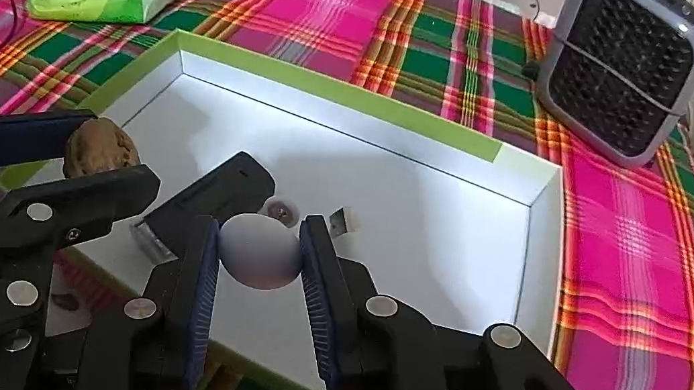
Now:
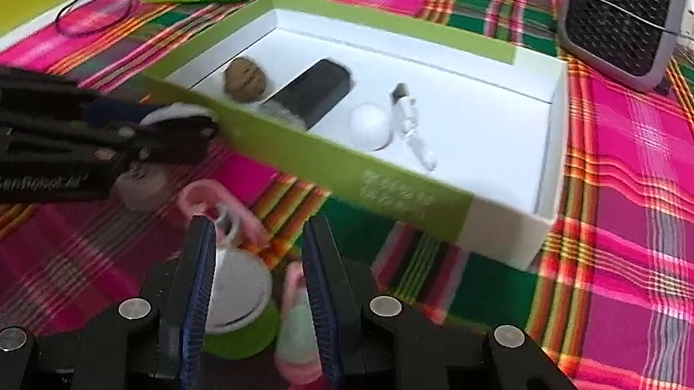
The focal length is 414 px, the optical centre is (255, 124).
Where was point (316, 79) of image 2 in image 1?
[226, 195]
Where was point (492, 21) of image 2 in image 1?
[459, 63]
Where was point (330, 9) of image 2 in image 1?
[252, 61]
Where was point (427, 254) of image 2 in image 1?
out of view
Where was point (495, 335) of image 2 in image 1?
on the gripper
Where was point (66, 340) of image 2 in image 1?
on the gripper
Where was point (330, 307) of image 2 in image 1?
on the gripper
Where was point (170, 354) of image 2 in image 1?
on the gripper
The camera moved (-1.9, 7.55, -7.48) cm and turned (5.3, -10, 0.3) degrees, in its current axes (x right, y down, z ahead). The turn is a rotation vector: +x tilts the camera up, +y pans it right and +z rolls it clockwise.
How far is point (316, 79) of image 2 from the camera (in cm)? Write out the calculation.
Match in image 1: (226, 195)
Lens distortion: small
Without the rotation = (226, 195) rotated by (-5.3, 10, -0.3) degrees = (299, 236)
Disparity in y = 236 - 79 = 157 px
Pixels from centre = 236 - 124 = 112 px
Depth = (focal length × move down - pixels from centre × move ahead) / disparity = (414 × 7.55 - 112 × (-7.48)) / 157 = (3125.7 - (-837.76)) / 157 = 3963.46 / 157 = 25.2 cm
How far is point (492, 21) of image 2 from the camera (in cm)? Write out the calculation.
Match in image 1: (459, 63)
Lens distortion: too large to triangulate
Estimated depth ≈ 34.7 cm
